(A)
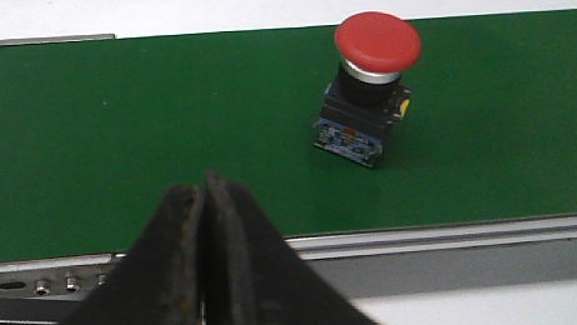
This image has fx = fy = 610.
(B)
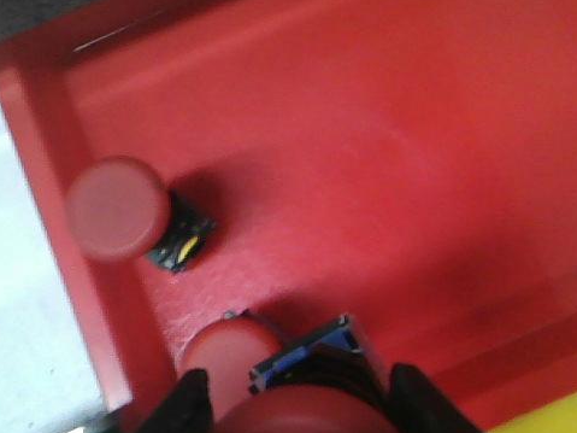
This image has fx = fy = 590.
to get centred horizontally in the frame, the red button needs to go right.
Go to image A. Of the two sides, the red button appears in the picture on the right.
